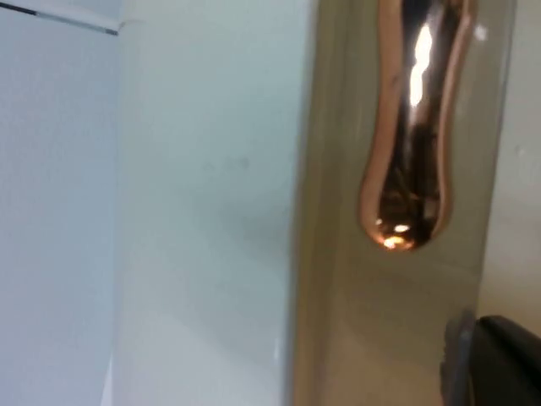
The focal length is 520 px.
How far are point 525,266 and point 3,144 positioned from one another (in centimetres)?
36.3

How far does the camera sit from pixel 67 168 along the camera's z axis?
0.43m

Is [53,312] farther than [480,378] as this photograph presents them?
Yes

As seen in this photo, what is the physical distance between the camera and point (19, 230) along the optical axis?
41.4cm

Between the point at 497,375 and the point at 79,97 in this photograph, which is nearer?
the point at 497,375

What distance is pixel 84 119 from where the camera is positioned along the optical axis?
0.43 m

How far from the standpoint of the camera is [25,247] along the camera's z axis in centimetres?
42.3

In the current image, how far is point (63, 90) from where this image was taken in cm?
40.6

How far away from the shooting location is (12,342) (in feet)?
1.45

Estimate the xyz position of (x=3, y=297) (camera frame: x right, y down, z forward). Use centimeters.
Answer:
(-21.8, 6.8, 42.2)

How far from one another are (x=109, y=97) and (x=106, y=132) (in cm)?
3.0

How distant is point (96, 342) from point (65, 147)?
209 mm

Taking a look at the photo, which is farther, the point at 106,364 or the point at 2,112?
the point at 106,364

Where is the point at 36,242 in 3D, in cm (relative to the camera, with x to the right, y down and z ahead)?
(-19.5, 2.5, 43.0)

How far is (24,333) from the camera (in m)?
0.45

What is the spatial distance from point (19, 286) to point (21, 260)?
23 millimetres

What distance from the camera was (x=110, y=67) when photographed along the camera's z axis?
0.43 metres

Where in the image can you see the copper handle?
(412, 127)
